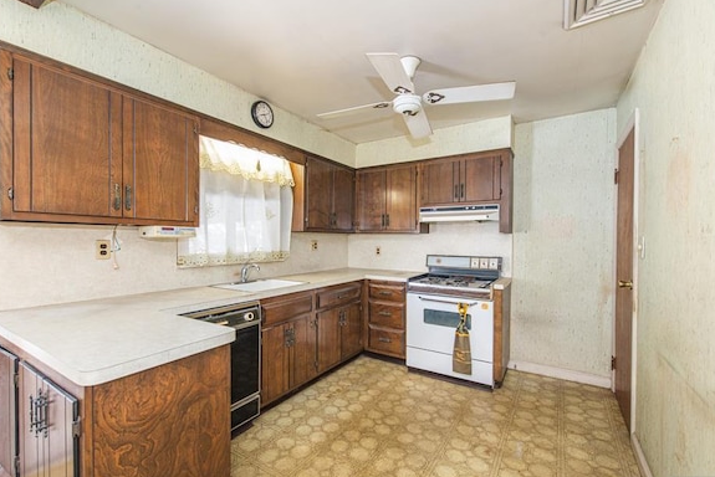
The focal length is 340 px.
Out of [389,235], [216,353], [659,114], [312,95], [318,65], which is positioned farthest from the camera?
[389,235]

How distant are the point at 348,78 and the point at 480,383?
2811mm

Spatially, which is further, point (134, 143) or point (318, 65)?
point (318, 65)

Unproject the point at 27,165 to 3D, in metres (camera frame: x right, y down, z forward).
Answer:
(-1.60, -0.35, 1.61)

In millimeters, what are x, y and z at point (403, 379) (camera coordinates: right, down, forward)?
(434, 1346, 3175)

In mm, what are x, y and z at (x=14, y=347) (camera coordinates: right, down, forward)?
(-1482, 470, 1401)

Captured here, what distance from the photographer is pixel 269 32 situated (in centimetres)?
207

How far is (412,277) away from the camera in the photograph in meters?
3.55

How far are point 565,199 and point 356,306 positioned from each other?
2.33 meters

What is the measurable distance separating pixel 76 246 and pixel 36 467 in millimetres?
1219

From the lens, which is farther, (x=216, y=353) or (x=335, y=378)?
(x=335, y=378)

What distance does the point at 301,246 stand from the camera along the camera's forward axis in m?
3.76

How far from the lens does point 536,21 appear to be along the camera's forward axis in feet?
6.50

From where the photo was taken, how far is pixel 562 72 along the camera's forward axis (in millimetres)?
2555

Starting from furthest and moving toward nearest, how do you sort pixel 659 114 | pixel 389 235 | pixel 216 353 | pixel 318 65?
pixel 389 235
pixel 318 65
pixel 659 114
pixel 216 353

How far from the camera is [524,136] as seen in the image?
3.58 m

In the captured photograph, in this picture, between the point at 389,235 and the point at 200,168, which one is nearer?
the point at 200,168

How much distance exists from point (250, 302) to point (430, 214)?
2.15m

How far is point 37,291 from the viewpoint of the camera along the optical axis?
1843 millimetres

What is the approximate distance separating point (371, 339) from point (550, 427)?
177 cm

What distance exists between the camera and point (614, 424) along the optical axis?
8.08 ft

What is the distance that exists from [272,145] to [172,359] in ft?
7.54

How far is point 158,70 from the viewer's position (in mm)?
2245
